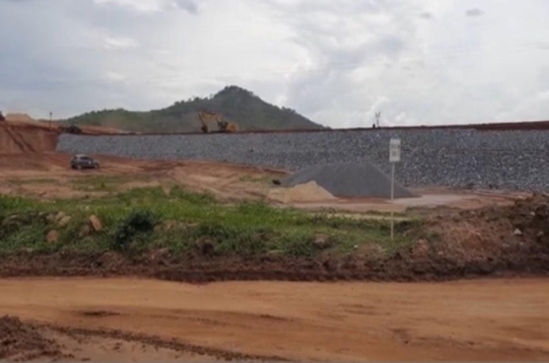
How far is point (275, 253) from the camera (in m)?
15.625
